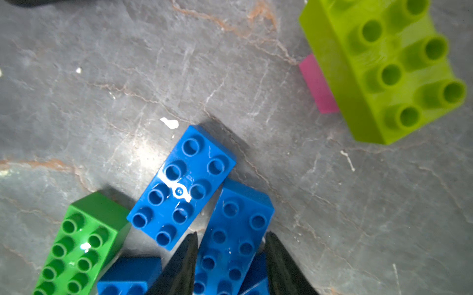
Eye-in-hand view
Q1. Swinging the camera left or right would put the pink brick @ (319, 84) closer to the centre of view. Which is it?
A1. right

Q2. Which direction should a lid resting on the pink brick @ (319, 84) be shifted in the image to cover the green brick @ (76, 243) instead, left or right?
A2. left

Q3. With +z pointing forward from the camera, does the lime brick @ (383, 71) have the lesser z coordinate compared with the green brick @ (76, 243)?
A3. yes

Q4. If this photo were flipped top-to-bottom, would the lime brick @ (383, 71) appear to the left or right of the blue oblong brick @ (238, 204)?
A4. right

Q5. If the image is read out row by row starting from the top, is the pink brick @ (319, 84) reached after the green brick @ (76, 243)?
A5. no

Q6. Suppose someone mistakenly exchanged the positions of the green brick @ (76, 243) and the lime brick @ (383, 71). Would the green brick @ (76, 243) end up on the right or left of the lime brick @ (383, 71) from this camera's view?
A6. right

